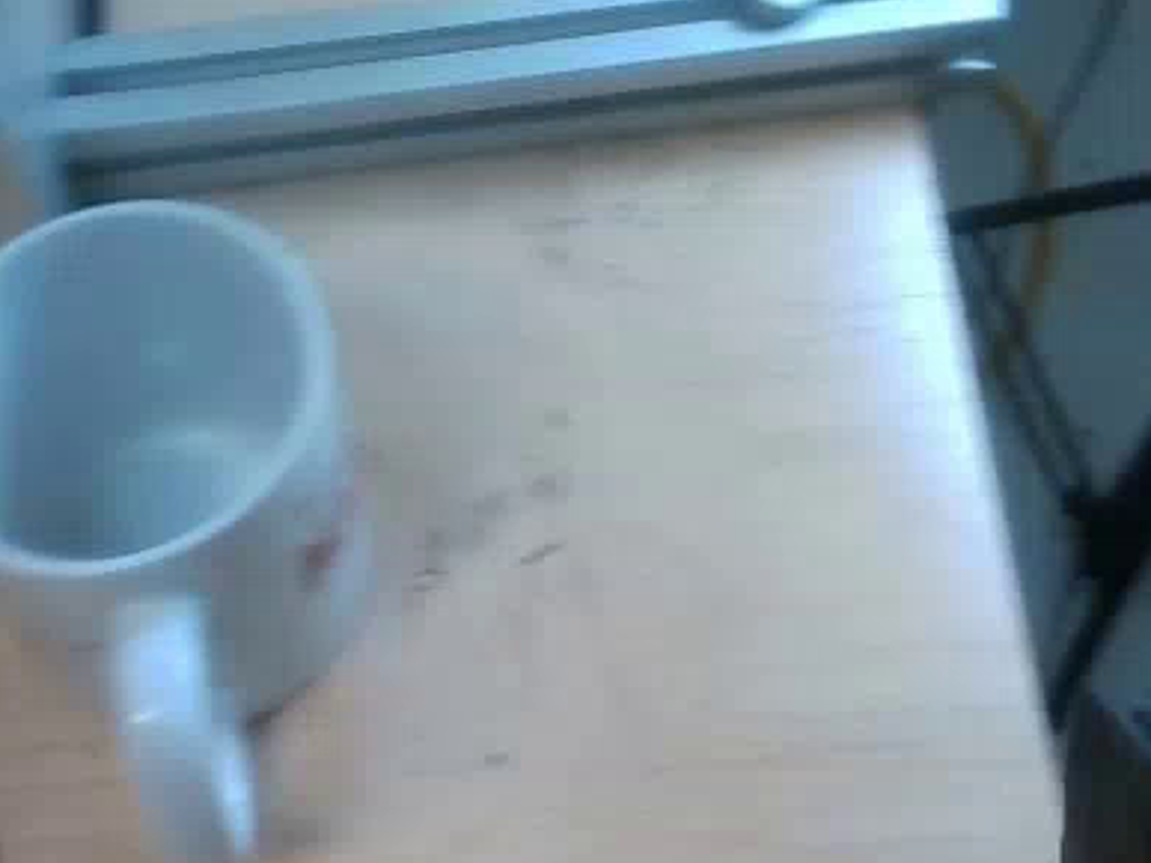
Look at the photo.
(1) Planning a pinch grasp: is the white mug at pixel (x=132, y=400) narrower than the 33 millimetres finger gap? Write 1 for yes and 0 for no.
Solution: 0
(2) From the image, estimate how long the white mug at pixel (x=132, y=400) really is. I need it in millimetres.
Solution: 119 millimetres
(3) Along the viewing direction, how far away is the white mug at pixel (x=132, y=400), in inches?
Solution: 16.3 inches
